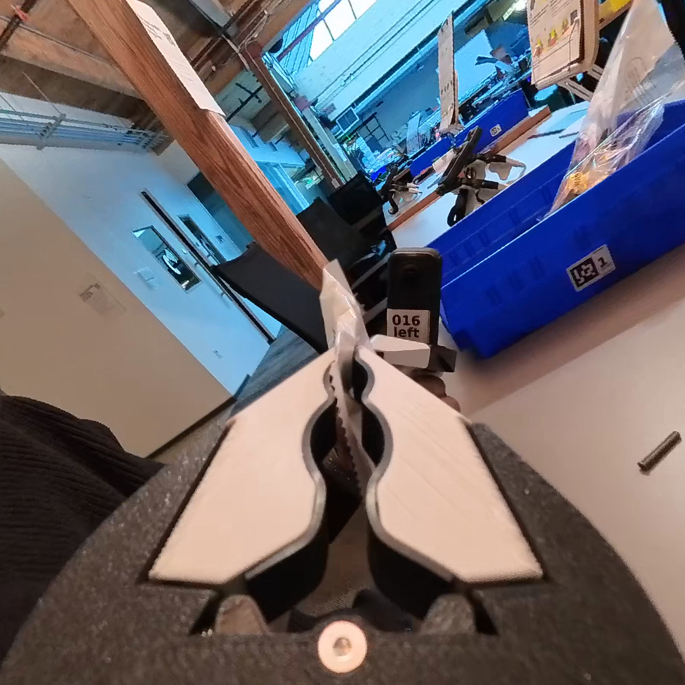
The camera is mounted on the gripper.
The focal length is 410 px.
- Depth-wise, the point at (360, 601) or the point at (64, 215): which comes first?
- the point at (360, 601)
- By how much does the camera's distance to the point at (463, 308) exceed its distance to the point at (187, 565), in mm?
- 360 millimetres
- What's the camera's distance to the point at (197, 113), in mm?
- 1727 millimetres
